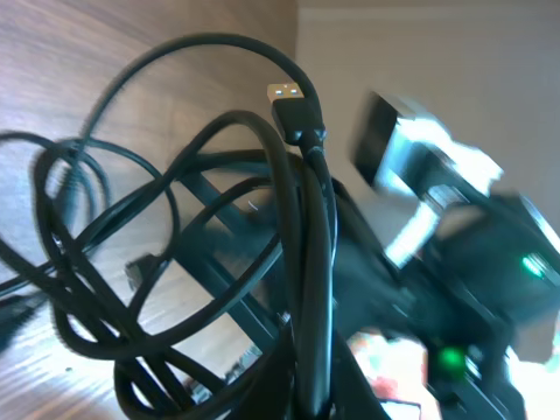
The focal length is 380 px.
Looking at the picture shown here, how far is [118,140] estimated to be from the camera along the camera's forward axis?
0.432 m

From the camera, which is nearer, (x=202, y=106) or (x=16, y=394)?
(x=16, y=394)

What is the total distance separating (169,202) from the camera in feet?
1.714

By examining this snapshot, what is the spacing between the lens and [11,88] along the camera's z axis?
0.323 metres

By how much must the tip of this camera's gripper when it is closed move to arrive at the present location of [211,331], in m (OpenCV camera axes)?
(-0.126, 0.180, 0.583)

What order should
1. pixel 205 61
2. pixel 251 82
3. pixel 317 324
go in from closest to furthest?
pixel 317 324 → pixel 205 61 → pixel 251 82

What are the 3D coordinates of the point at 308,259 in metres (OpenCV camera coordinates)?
(0.007, 0.011, 0.085)

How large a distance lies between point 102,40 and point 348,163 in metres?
0.611

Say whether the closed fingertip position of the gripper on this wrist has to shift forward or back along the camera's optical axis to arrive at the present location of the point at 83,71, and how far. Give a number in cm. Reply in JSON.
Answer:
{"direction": "forward", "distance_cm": 28.8}

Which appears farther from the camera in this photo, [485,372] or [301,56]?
[301,56]

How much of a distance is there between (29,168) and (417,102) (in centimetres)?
74.2

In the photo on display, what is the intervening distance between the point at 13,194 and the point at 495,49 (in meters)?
0.859

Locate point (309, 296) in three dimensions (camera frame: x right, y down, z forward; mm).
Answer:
(6, 18, 79)

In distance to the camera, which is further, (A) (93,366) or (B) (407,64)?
(B) (407,64)

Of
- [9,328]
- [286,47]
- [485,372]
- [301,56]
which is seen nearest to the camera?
[485,372]

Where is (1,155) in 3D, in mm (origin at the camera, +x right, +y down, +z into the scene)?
(-221, -43, 322)

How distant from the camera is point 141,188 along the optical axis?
11.51 inches

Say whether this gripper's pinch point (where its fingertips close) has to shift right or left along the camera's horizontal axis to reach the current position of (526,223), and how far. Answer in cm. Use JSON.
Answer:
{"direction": "right", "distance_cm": 12.4}

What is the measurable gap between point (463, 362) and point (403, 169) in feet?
0.441

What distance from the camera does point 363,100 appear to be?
2.862ft

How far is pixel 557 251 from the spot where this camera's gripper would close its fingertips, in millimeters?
166

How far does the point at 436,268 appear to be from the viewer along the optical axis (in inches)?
8.49

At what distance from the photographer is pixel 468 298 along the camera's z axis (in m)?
0.213

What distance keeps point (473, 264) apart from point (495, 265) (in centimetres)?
1.2

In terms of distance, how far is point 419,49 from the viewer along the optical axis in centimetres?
81.1

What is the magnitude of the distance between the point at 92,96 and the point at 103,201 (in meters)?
0.108

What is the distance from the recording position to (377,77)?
0.854m
